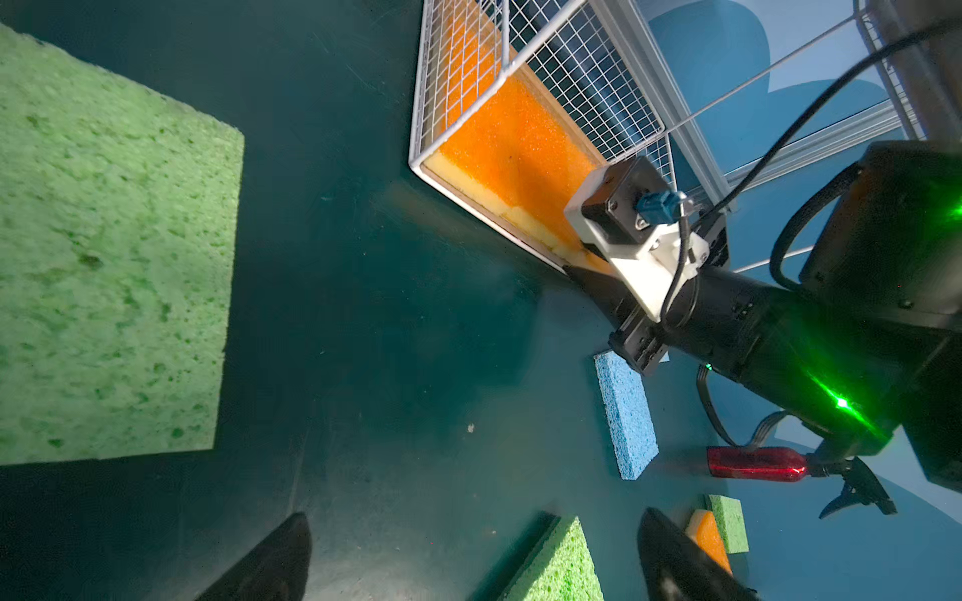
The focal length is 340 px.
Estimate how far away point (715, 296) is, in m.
0.20
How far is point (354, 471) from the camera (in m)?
0.16
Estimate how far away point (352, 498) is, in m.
0.15
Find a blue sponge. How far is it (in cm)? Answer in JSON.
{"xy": [623, 391], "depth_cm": 34.1}
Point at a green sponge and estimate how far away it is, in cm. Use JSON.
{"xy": [122, 168], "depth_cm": 10.7}
